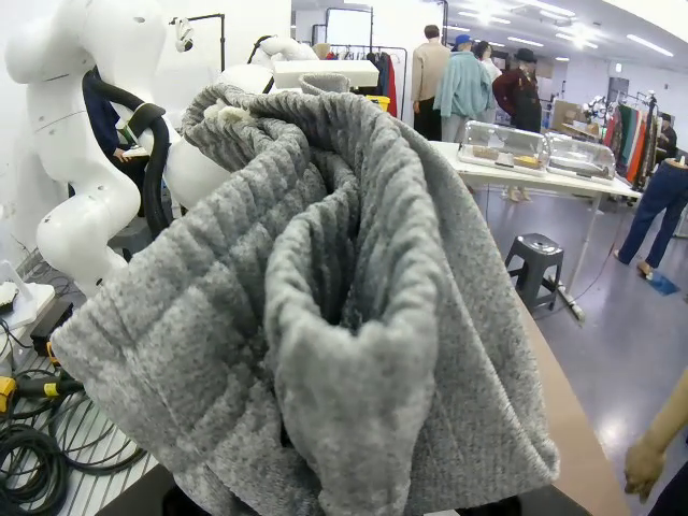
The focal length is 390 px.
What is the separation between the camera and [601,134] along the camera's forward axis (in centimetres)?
399.3

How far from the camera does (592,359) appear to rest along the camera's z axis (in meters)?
1.79

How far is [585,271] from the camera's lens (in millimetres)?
2598

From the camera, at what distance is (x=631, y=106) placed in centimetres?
328.5

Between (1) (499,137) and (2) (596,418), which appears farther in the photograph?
(1) (499,137)

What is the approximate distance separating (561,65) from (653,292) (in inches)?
165.26

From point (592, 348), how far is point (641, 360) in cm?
34.6

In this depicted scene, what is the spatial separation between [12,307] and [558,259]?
8.012 feet

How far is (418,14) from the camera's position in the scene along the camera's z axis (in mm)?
3601

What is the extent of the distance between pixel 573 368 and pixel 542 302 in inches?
19.80

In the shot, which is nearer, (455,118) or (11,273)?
(11,273)

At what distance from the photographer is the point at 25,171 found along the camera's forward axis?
2166mm

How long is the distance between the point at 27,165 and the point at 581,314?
13.279 feet

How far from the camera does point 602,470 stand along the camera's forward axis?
40.4 centimetres

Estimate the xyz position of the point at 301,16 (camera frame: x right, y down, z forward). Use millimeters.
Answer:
(-629, -3659, 4864)

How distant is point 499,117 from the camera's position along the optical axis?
3.83m

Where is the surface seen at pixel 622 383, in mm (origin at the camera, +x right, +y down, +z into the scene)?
(1476, 621, 1617)

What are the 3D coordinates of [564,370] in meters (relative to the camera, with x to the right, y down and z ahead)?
(1.139, 0.539, 1.734)

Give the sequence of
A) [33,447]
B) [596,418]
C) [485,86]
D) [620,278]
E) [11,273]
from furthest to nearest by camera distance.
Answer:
[485,86] → [620,278] → [596,418] → [11,273] → [33,447]

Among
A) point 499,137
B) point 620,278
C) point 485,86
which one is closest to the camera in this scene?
point 499,137

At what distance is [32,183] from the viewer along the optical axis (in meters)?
2.27

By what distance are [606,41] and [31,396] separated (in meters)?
6.77
